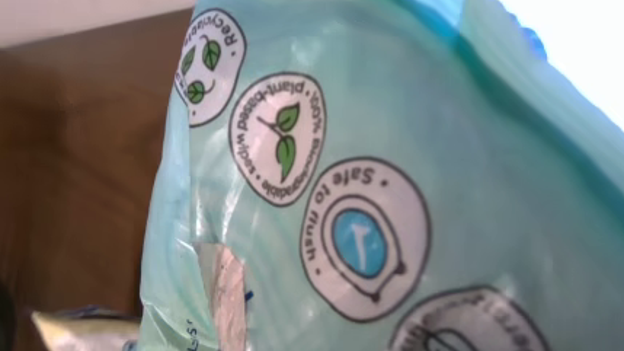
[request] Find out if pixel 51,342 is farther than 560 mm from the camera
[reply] no
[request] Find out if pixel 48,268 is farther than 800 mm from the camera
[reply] no
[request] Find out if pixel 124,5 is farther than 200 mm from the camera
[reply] yes
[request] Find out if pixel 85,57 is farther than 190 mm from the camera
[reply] yes
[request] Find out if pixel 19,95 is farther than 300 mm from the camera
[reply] yes
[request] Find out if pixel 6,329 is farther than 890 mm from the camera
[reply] no
